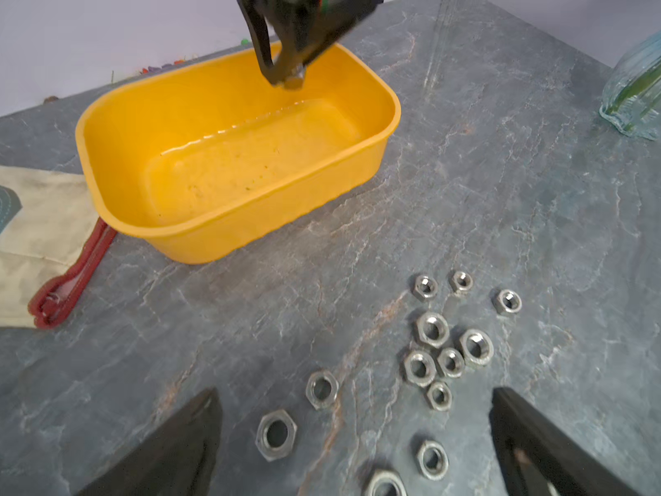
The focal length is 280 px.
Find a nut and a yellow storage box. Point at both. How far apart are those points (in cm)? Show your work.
Nut: pixel (275, 436), depth ≈ 18.1 cm
Yellow storage box: pixel (212, 153), depth ≈ 29.3 cm
Offset across the image ≈ 22.8 cm
Depth offset = 29.3 − 18.1 = 11.2 cm
Distance = √(offset across the image² + depth offset²) = √(22.8² + 11.2²) = 25.4 cm
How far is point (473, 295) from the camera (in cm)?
23.8
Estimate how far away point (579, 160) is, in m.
0.328
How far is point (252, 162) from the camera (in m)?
0.291
